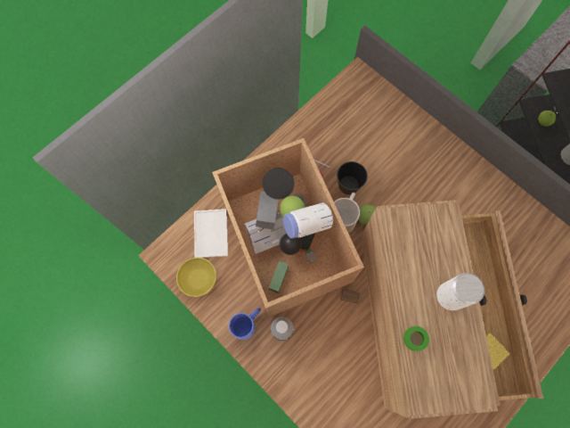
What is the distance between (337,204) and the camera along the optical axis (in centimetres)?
139.5

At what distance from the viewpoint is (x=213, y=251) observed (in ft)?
4.608

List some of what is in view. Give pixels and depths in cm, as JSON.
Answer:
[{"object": "mug", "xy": [243, 325], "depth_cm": 133.8}, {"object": "bowl", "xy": [196, 276], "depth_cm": 138.1}, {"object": "bottle", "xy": [281, 328], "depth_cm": 121.2}, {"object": "coaster", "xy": [278, 183], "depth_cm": 128.1}]

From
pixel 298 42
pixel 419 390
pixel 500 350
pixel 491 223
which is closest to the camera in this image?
pixel 419 390

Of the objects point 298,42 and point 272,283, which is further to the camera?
point 298,42

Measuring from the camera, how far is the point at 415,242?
3.764 ft

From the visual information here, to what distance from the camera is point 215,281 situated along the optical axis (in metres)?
1.343

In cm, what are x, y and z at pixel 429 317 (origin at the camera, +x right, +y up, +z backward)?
(33.2, -23.8, -109.3)

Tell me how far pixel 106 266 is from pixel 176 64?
4.173 ft

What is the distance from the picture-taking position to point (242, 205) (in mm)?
1448

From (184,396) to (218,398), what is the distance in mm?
151

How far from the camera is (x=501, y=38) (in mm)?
2399

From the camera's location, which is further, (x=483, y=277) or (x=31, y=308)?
(x=31, y=308)

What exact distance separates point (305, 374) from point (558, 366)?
1.470 m

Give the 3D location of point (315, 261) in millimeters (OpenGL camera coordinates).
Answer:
(90, -140, -1394)

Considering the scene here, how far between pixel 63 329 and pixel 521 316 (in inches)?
76.11

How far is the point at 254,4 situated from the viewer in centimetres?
145.2

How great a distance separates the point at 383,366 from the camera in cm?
124.5
